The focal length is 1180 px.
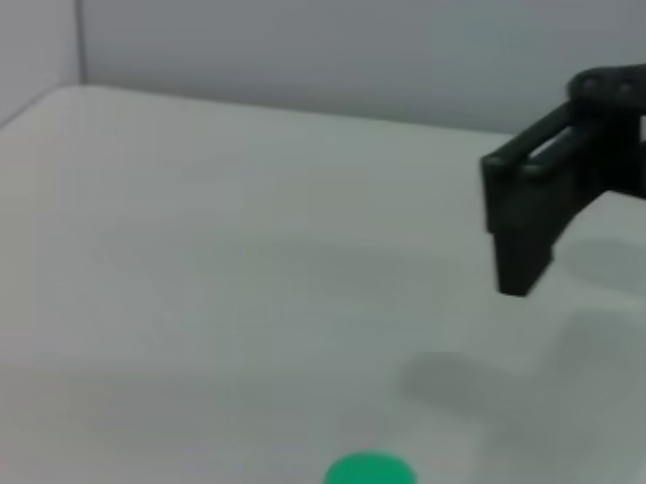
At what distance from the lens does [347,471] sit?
10.03 inches

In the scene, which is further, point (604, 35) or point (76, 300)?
point (604, 35)

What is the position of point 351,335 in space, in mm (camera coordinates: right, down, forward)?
(13, 42, 535)

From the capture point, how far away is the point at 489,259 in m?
0.610

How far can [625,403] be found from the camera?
497 millimetres

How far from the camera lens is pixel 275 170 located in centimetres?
69.6

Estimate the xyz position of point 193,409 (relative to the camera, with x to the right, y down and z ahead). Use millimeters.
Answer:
(-52, 67, 477)

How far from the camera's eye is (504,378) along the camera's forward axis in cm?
50.9

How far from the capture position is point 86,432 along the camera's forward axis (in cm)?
46.1

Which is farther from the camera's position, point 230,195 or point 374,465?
point 230,195

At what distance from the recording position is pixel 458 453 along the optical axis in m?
0.459

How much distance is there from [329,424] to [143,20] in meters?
0.398

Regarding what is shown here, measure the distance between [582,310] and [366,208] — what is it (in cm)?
14.5

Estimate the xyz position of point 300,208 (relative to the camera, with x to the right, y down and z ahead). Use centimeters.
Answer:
(-1.2, -1.8, 65.2)

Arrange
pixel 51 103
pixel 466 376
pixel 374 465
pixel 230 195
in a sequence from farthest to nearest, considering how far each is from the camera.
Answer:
pixel 51 103
pixel 230 195
pixel 466 376
pixel 374 465

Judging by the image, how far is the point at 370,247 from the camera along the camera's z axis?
24.17 inches

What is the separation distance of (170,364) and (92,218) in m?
0.145

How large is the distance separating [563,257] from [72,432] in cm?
27.9

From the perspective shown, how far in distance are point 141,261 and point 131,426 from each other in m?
0.138

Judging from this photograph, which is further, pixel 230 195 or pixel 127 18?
pixel 127 18

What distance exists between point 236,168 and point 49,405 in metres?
0.252

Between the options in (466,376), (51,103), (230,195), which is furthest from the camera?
(51,103)

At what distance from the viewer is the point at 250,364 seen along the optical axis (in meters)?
0.509
